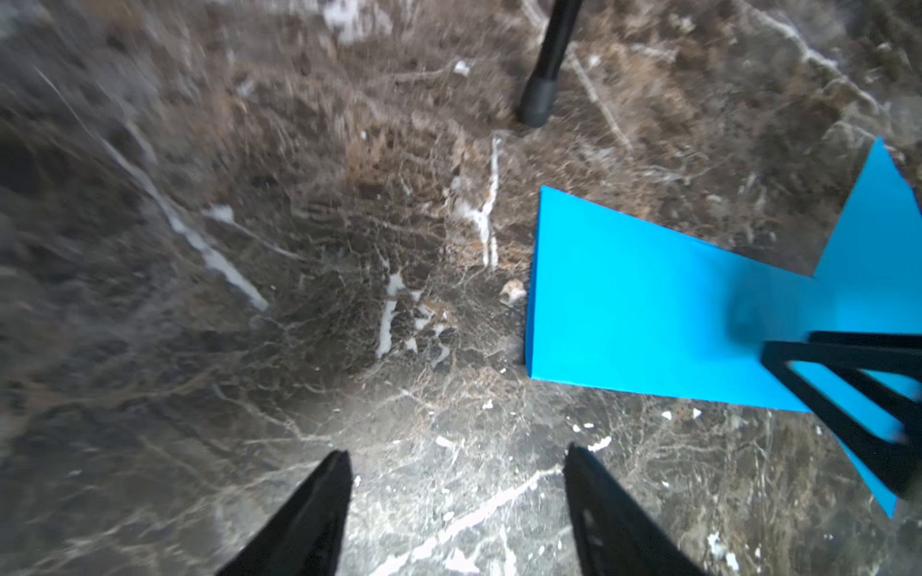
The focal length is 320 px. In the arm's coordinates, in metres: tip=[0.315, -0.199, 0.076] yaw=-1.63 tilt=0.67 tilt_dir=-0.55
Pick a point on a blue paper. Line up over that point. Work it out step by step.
Blue paper: pixel (654, 313)
Where the gripper would land: (404, 406)
Offset right in the picture ≈ 0.170 m
Offset up in the picture ≈ 0.043 m
Picture right, in the arm's axes = (cos(yaw), sin(yaw)) = (cos(-1.63), sin(-1.63)) = (-0.059, -0.998)
Picture up, in the arm's axes = (-sin(yaw), cos(yaw)) = (0.998, -0.059)
Move = offset right × picture right + offset up × picture up = 0.170 × (-0.059, -0.998) + 0.043 × (0.998, -0.059) = (0.033, -0.172) m
Target = tip + move = (0.315, -0.199) + (0.033, -0.172) = (0.348, -0.371) m
Distance to move = √(0.033² + (-0.172)²) = 0.175 m
Lined up to begin with (within 0.02 m)? 0.175 ≥ 0.02, so no
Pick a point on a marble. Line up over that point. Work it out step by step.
Marble: pixel (302, 138)
Where the gripper would land: (404, 406)
Offset right in the picture ≈ -0.050 m
Offset up in the picture ≈ 0.118 m
Picture right, in the arm's axes = (cos(yaw), sin(yaw)) = (cos(-1.63), sin(-1.63)) = (-0.059, -0.998)
Picture up, in the arm's axes = (-sin(yaw), cos(yaw)) = (0.998, -0.059)
Move = offset right × picture right + offset up × picture up = -0.050 × (-0.059, -0.998) + 0.118 × (0.998, -0.059) = (0.121, 0.043) m
Target = tip + move = (0.315, -0.199) + (0.121, 0.043) = (0.436, -0.156) m
Distance to move = √(0.121² + 0.043²) = 0.128 m
Lined up to begin with (within 0.02 m)? 0.128 ≥ 0.02, so no
